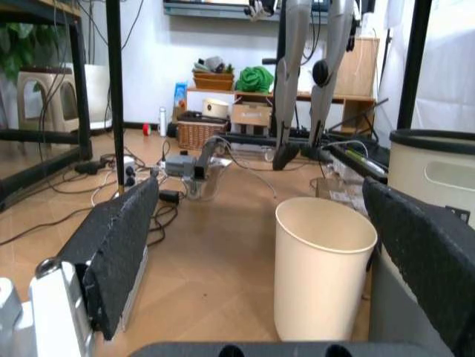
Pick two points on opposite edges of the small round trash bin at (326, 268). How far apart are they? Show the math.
Real size ≈ 18.8 cm
Opposite edges: (275, 268), (364, 269)
Size in the image = √((364 − 275)² + (269 − 268)²) = 89 px
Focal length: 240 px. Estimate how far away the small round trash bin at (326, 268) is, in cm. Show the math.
Distance from the camera = focal length × real size ÷ size in the image = 240 × 18.8 ÷ 89 = 50.7 cm
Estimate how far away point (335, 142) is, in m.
1.94
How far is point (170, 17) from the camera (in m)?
2.45
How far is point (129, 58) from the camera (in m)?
2.55
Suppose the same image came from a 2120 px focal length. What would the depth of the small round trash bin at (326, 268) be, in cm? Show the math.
Distance from the camera = focal length × real size ÷ size in the image = 2120 × 18.8 ÷ 89 = 447.8 cm
